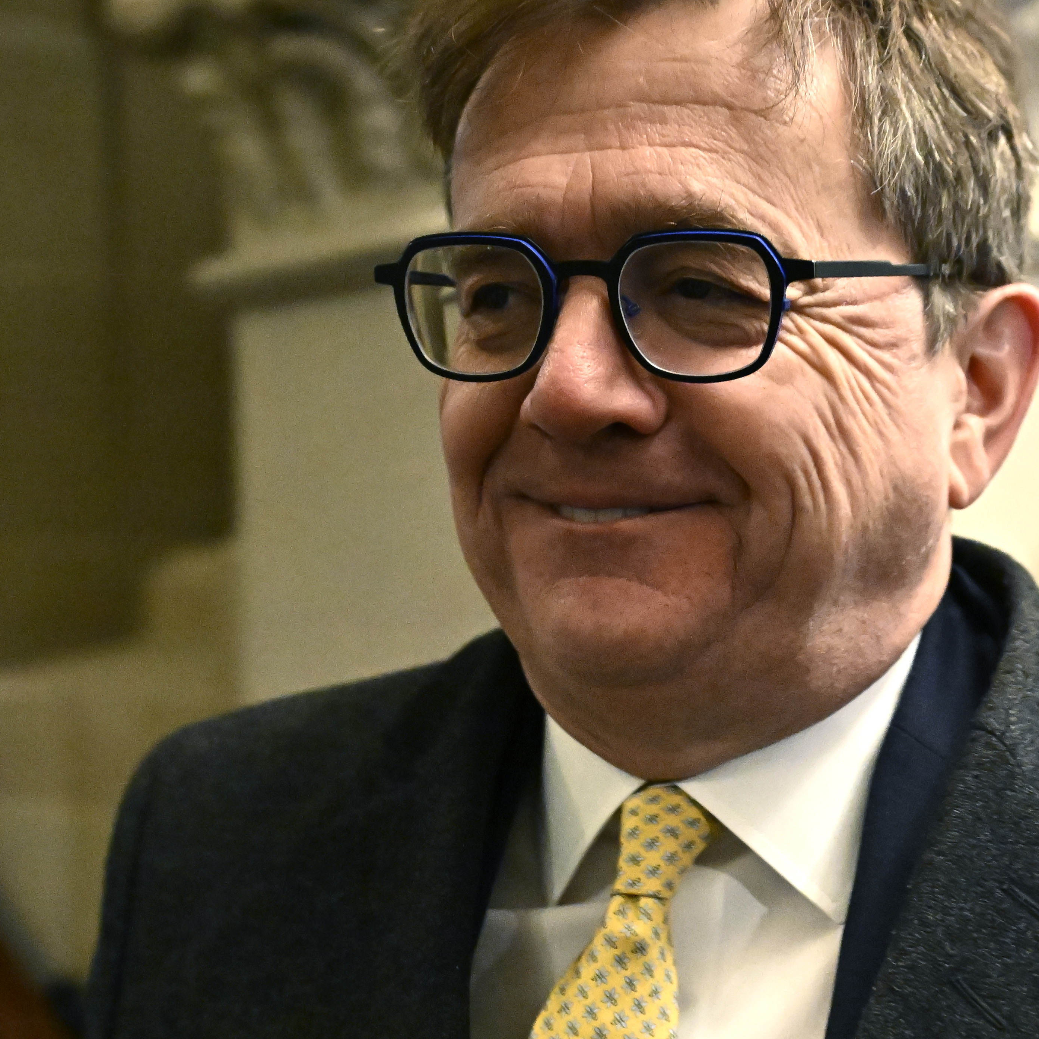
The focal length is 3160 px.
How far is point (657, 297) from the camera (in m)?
0.969
